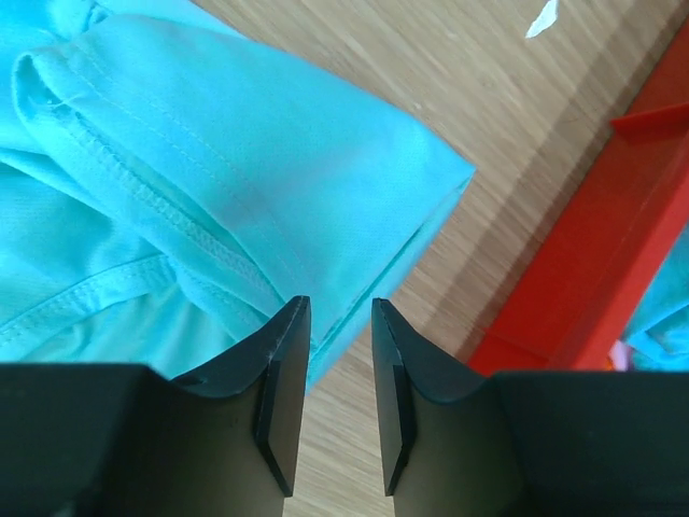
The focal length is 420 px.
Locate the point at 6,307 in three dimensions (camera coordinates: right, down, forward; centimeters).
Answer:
(-12.8, 1.9, 15.8)

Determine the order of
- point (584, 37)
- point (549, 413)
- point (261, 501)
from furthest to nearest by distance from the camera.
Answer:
point (584, 37)
point (261, 501)
point (549, 413)

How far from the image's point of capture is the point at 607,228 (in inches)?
8.22

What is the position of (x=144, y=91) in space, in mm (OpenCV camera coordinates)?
(-65, -54, 136)

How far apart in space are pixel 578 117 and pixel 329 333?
196 millimetres

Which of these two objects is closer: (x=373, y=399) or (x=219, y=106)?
(x=219, y=106)

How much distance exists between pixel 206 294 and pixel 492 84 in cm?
18.4

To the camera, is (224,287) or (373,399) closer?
(224,287)

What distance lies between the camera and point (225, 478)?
60 mm

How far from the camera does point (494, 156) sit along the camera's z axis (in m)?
0.234

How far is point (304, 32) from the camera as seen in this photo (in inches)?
7.58

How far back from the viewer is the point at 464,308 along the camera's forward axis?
0.239m

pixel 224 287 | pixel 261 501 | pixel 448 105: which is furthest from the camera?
pixel 448 105

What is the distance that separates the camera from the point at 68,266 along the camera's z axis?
167 millimetres

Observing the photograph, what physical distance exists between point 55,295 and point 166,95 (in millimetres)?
93

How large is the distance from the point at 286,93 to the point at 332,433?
0.549 ft

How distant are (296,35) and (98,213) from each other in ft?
0.381

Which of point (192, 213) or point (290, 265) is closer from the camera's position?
point (192, 213)

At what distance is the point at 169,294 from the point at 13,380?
0.512 ft

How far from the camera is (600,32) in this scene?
0.813ft

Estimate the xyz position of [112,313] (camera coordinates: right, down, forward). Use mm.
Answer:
(-97, 23, 174)

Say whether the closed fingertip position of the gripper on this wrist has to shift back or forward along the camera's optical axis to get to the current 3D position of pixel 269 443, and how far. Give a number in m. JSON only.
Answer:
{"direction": "back", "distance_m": 0.073}

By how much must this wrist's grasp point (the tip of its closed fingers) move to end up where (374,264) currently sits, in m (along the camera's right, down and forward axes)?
(0.016, -0.015, 0.050)

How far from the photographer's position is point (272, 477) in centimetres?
8.4

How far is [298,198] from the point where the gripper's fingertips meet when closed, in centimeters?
5.2

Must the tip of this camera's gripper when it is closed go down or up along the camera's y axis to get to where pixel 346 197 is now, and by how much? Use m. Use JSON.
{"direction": "up", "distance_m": 0.045}

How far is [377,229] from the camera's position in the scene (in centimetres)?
19.6
